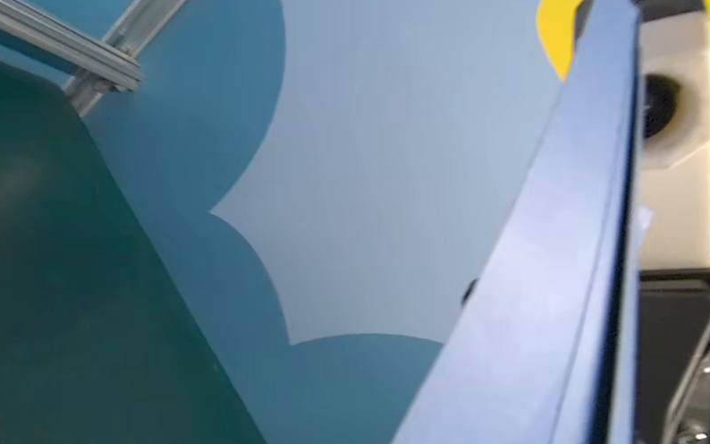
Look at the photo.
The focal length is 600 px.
The point at (692, 219) sits 20.7 cm from the camera.
The point at (147, 273) sits 70.3 cm from the camera.
The point at (257, 200) sits 79.8 cm from the camera.
The point at (216, 115) sits 80.9 cm from the camera.
